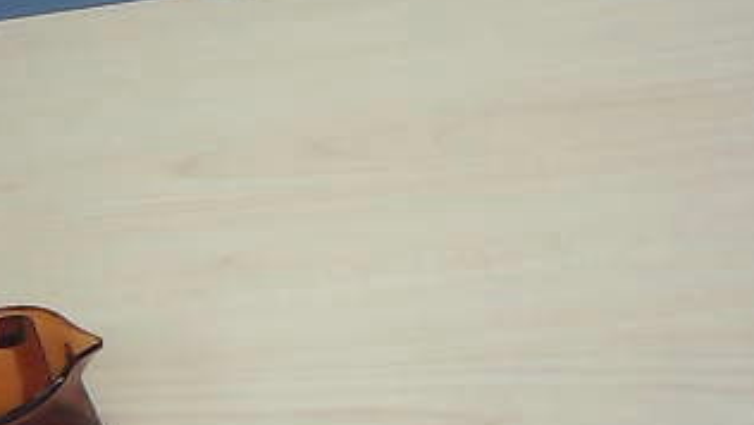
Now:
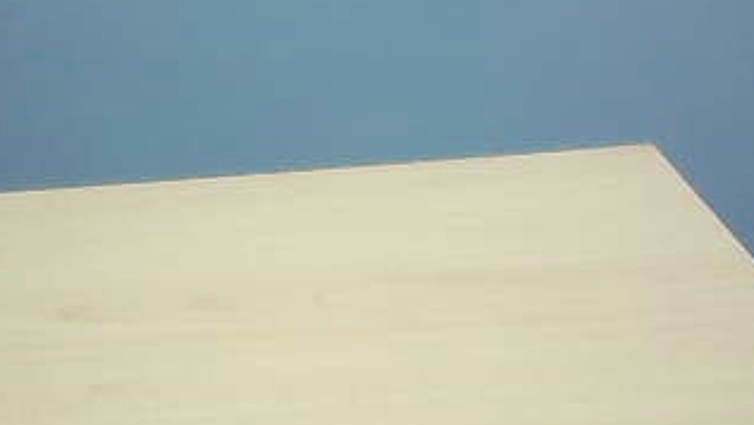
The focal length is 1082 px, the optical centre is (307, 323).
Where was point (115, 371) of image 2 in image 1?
[241, 240]
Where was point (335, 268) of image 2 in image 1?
[454, 97]
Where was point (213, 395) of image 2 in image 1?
[343, 267]
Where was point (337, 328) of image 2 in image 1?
[463, 177]
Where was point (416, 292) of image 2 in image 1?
[544, 126]
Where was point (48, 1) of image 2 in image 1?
out of view
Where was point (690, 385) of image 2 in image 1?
out of view
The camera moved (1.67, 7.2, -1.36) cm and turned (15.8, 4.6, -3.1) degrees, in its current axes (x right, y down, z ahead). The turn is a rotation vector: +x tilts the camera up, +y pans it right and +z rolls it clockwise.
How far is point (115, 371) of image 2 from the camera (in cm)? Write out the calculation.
Same point in image 1: (241, 240)
Lens distortion: small
Without the rotation = (241, 240) rotated by (-15.8, -4.6, 3.1) degrees = (147, 536)
Shift in y = 536 - 371 = 165 px
Pixels from centre = 536 - 323 = 213 px
Depth = (focal length * move down - pixels from centre * move ahead) / shift = (1082 * 7.2 - 213 * (-1.36)) / 165 = (7790.4 - (-289.68)) / 165 = 8080.08 / 165 = 49.0 cm
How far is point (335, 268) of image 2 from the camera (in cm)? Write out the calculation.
Same point in image 1: (454, 97)
Lens distortion: small
Without the rotation = (454, 97) rotated by (-15.8, -4.6, 3.1) degrees = (368, 405)
Shift in y = 405 - 268 = 137 px
Pixels from centre = 405 - 323 = 82 px
Depth = (focal length * move down - pixels from centre * move ahead) / shift = (1082 * 7.2 - 82 * (-1.36)) / 137 = (7790.4 - (-111.52)) / 137 = 7901.92 / 137 = 57.7 cm
